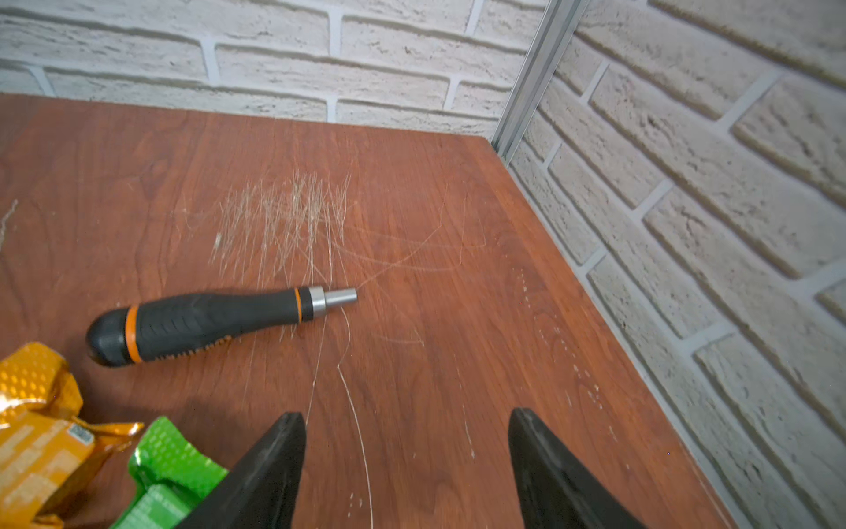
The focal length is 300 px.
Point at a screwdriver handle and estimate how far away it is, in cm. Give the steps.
Pixel: (206, 321)
Opposite edges: (194, 294), (205, 349)
Apparent size = sqrt((205 - 194)^2 + (349 - 294)^2) = 56 px
True size ≈ 3.2 cm
Distance = focal length * true size / apparent size = 300 * 3.2 / 56 = 17.1 cm
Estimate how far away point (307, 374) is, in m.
0.197
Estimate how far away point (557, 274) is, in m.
0.311
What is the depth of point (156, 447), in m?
0.143
